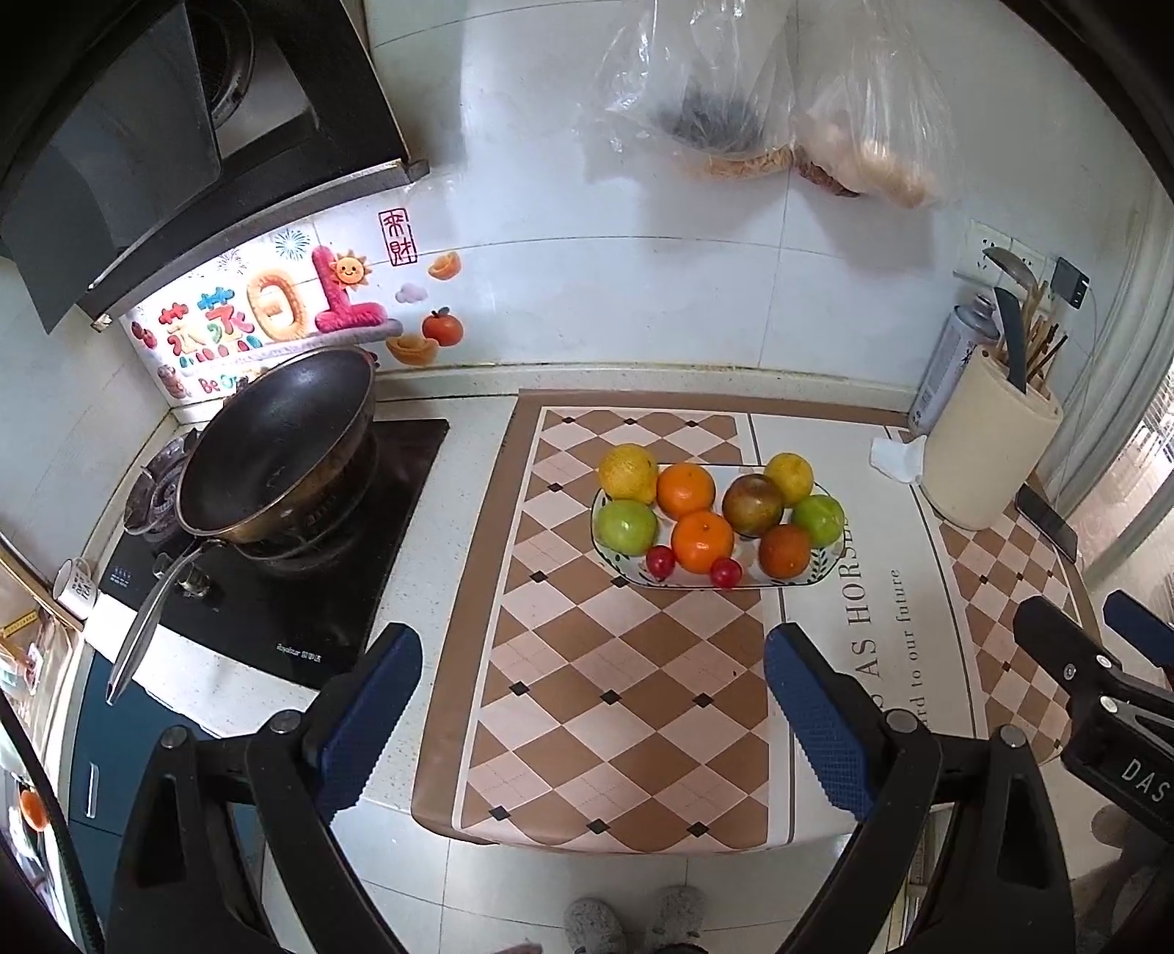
grip width for the small lemon located at (629,472) (inches)	2.4
range to the small lemon located at (629,472) (inches)	17.6
the green apple located at (625,525) span across (inches)	2.5
